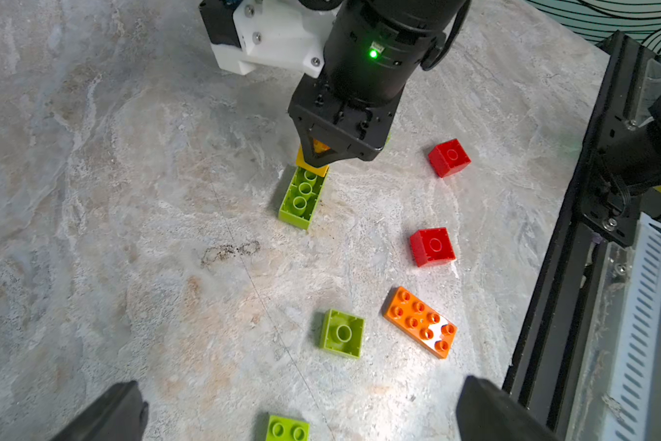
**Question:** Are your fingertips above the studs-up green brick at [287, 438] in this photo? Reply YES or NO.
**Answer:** YES.

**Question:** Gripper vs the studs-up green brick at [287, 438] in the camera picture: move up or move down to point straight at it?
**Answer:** Down.

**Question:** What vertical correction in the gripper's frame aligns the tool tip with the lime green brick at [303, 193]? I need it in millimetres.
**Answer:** Down by 54 millimeters.

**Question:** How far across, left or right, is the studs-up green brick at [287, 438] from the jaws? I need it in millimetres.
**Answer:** Left by 9 millimeters.

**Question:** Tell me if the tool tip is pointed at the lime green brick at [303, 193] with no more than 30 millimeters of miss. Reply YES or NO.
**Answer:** NO.

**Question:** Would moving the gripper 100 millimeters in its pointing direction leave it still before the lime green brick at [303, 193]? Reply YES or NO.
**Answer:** YES.

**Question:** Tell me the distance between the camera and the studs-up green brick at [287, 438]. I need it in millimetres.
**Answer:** 258 millimeters.

